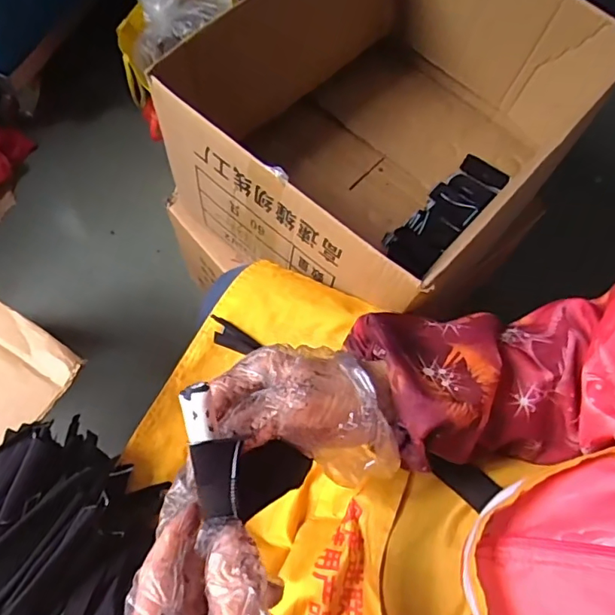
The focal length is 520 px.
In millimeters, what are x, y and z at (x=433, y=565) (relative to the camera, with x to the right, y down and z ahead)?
(83, 174, 351)

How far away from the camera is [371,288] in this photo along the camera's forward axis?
54.6 centimetres

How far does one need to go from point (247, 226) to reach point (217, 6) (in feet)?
1.676

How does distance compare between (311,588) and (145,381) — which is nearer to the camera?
(311,588)

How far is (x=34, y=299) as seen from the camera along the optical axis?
3.157ft

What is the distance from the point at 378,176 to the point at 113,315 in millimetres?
548

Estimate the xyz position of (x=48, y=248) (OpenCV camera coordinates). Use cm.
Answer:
(-52.6, -12.0, 102.0)

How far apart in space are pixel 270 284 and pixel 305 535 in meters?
0.249

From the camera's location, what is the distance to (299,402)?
28.9 cm

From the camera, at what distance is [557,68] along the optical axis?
0.747 m

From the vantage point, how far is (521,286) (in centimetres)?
155.8

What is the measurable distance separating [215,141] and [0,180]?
74.6 cm

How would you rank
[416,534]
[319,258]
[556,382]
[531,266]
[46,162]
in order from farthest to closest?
[531,266] → [46,162] → [319,258] → [416,534] → [556,382]

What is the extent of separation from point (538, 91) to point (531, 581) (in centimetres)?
73.9

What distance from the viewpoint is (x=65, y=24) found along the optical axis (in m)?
0.959

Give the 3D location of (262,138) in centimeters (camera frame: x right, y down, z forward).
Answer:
(-7.0, -25.1, 76.9)

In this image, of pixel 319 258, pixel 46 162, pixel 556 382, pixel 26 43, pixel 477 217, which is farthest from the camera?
pixel 46 162

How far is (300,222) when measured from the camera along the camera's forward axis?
544 millimetres

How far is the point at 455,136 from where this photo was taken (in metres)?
0.884

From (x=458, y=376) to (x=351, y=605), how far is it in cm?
21.2

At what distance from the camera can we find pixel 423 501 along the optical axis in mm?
387

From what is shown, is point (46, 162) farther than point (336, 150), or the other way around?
point (46, 162)

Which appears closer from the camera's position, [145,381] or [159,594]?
[159,594]
